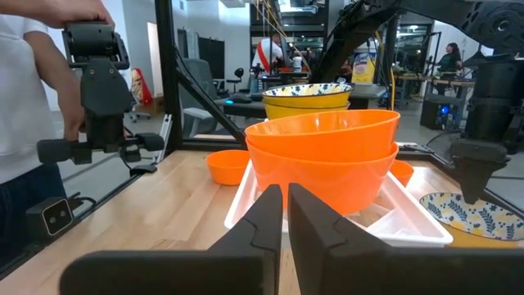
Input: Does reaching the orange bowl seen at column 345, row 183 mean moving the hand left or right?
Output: It's right for the orange bowl seen at column 345, row 183.
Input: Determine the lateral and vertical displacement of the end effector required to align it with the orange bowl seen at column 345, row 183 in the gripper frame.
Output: It's 43 mm right and 23 mm down.
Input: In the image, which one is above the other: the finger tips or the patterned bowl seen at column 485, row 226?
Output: The finger tips appear above the patterned bowl seen at column 485, row 226 in the image.
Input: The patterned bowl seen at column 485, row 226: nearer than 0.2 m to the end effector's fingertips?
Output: no
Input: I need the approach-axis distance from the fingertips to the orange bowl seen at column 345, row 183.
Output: The orange bowl seen at column 345, row 183: 52 mm.
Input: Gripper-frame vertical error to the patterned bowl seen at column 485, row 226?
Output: It's 188 mm down in the gripper's frame.
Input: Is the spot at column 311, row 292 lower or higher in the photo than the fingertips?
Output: The spot at column 311, row 292 is lower in the photo.
